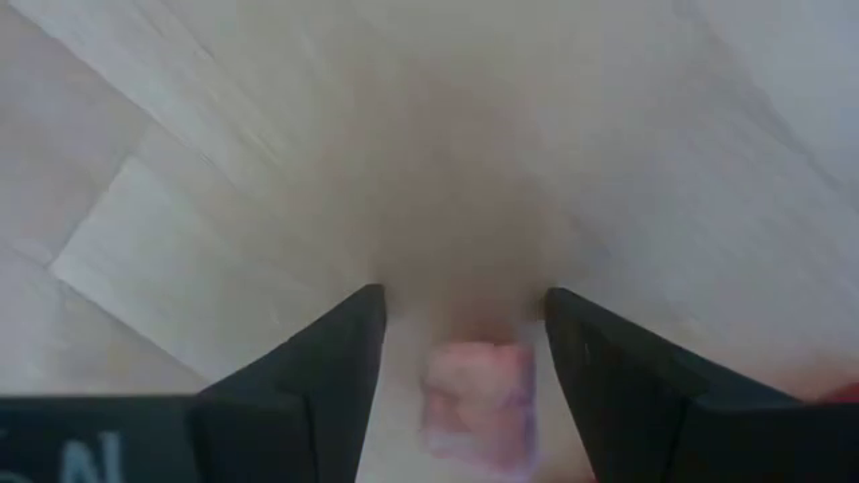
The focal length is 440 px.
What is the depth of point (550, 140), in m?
0.092
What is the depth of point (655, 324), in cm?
10.3
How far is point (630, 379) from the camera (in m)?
0.070
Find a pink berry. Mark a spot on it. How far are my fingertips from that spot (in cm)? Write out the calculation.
Where the fingertips would meet: pixel (471, 316), depth ≈ 10.9 cm
Pink berry: pixel (479, 401), depth ≈ 10.2 cm
Ahead = object depth − fingertip depth = 10.2 − 10.9 = -0.7 cm
Right of the fingertips ≈ 0.1 cm
Down from the fingertips ≈ 1.9 cm
Straight-line distance = √(ahead² + right² + down²) = √((-0.7)² + 0.1² + 1.9²) = 2.0 cm
